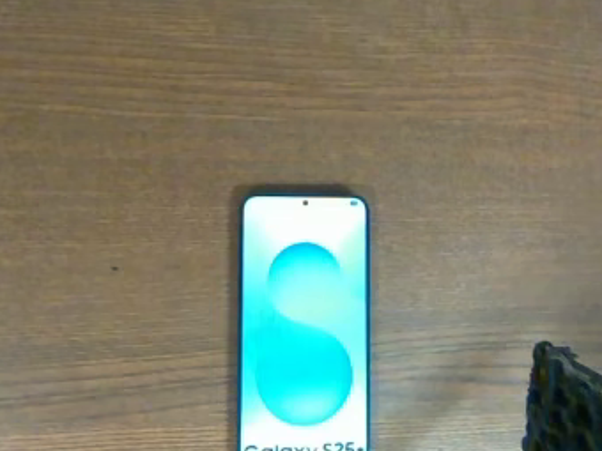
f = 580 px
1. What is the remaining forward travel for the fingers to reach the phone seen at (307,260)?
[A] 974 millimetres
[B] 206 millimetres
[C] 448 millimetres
[B] 206 millimetres
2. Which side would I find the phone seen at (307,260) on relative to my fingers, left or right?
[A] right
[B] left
[A] right
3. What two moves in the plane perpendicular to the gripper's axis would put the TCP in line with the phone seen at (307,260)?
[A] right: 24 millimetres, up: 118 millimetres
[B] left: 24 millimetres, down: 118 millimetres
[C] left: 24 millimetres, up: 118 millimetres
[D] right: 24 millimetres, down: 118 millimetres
[D] right: 24 millimetres, down: 118 millimetres
